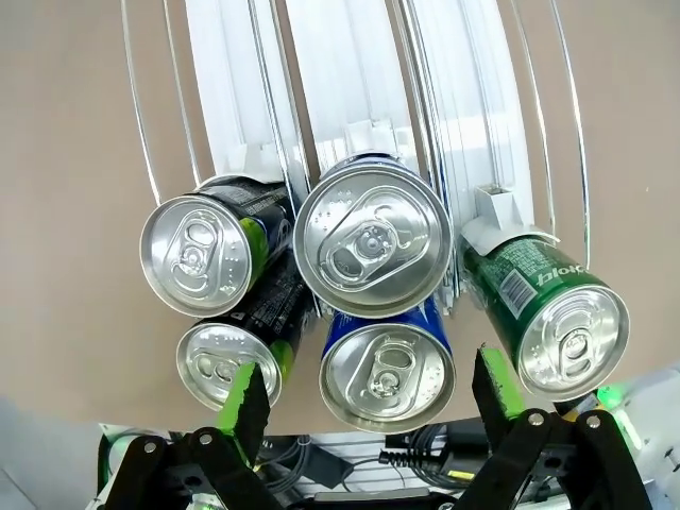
Prompt: Could you work out the distance between the spot at pixel <464, 394> and the green can at <562, 333>? No need to be exact.
Response: It's about 0.20 m.

Prompt: Tell me which of the spot at pixel <464, 394> and the spot at pixel <339, 405> is more distant from the lens.
Response: The spot at pixel <464, 394> is farther.

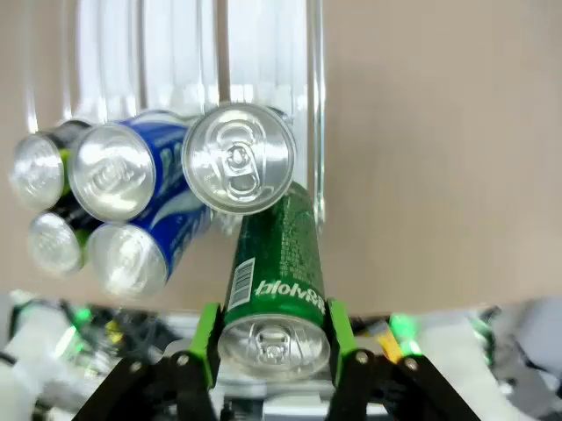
Prompt: Could you work out the distance between the spot at pixel <56, 343> and the green Chilsung can at <276, 272>? No need to be exact.
Response: It's about 0.61 m.

Prompt: Tell me which of the spot at pixel <169, 178> and the spot at pixel <393, 146> is more distant from the lens.
Response: The spot at pixel <393, 146> is farther.

